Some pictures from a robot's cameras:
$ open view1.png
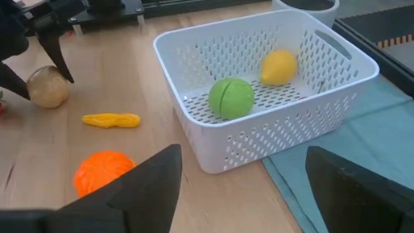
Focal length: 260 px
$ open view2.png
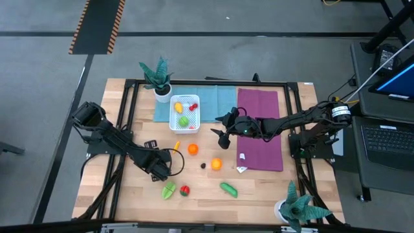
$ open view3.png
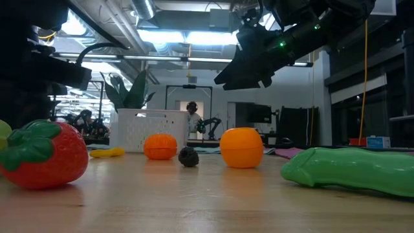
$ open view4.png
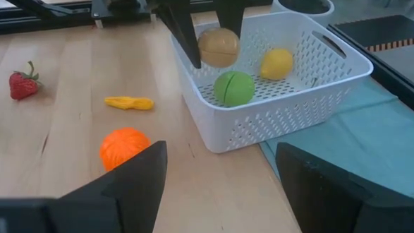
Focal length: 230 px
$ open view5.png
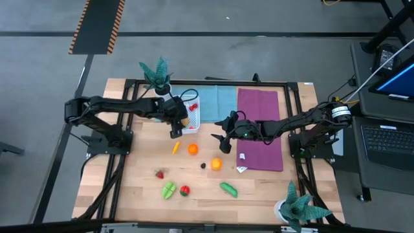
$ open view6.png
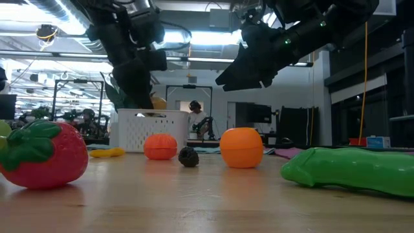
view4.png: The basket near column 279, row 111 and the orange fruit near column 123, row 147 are 0.159 metres apart.
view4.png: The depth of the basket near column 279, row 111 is 0.229 metres.
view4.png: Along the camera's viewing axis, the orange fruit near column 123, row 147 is 0.226 metres out.
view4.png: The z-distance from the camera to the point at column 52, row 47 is 0.399 metres.
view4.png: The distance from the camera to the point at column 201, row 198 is 0.231 metres.
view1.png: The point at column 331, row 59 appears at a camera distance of 0.296 metres.
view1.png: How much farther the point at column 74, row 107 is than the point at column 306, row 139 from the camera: 0.060 metres.
